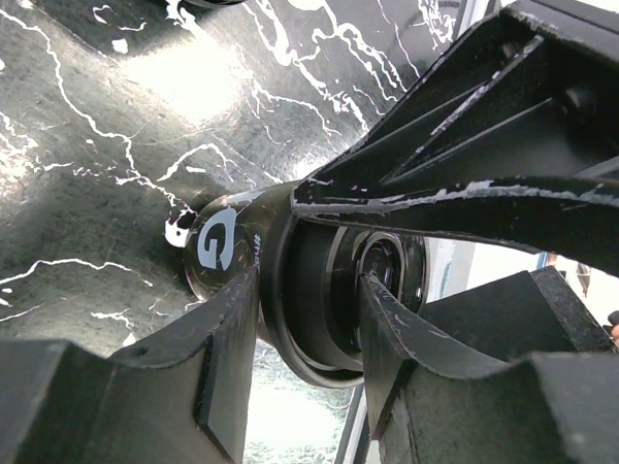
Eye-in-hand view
Question: What distance is pixel (x=473, y=324) from the camera at? Use cm. Number only.
Answer: 16.4

Question: which is deeper pixel (x=453, y=210) or pixel (x=385, y=188)
Answer: pixel (x=385, y=188)

Question: From the camera, how far is pixel (x=579, y=283)? Use cm. Number only.
Answer: 89.7

Question: Please tell me whether pixel (x=138, y=418) or pixel (x=531, y=346) is farther from the camera.
Answer: pixel (x=531, y=346)

Question: Is pixel (x=409, y=266) out past 30 cm from the camera? Return a boolean.
Answer: false

Question: how far away is pixel (x=579, y=283) from pixel (x=409, y=266)
Use cm. Number only.
Answer: 93.4

